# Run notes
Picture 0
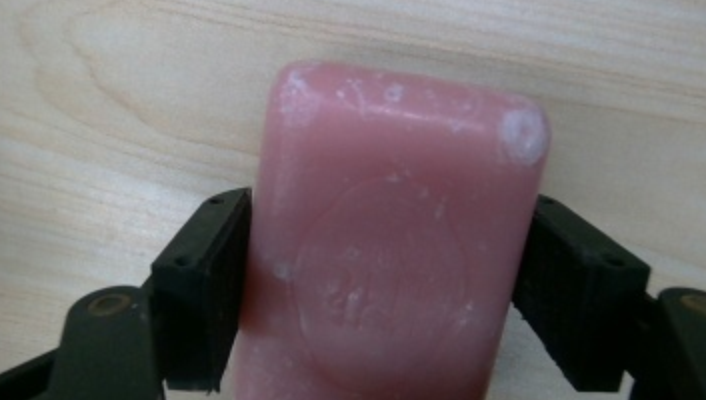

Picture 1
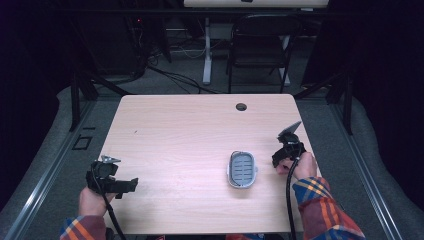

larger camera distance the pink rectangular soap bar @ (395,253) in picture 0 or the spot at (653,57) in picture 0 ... the spot at (653,57) in picture 0
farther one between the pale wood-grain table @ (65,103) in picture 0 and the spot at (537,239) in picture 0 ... the pale wood-grain table @ (65,103) in picture 0
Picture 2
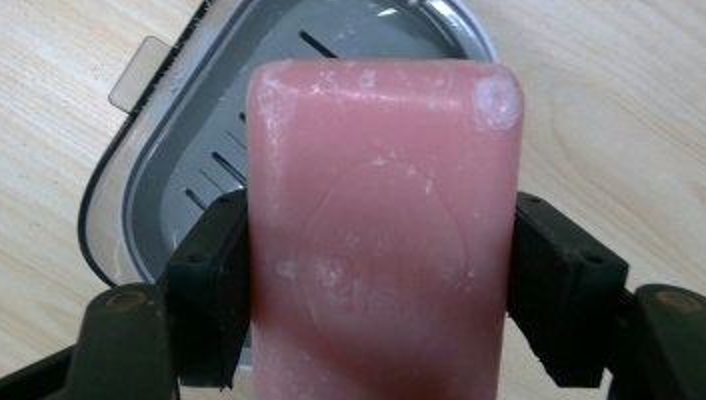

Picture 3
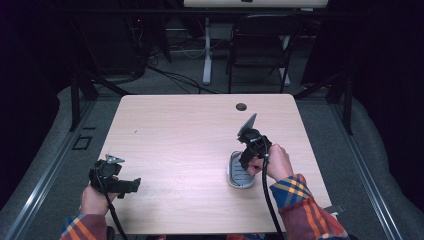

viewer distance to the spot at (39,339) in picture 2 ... 7.6 in
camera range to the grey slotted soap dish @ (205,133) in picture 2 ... 5.7 in
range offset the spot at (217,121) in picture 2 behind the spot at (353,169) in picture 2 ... 2.6 in
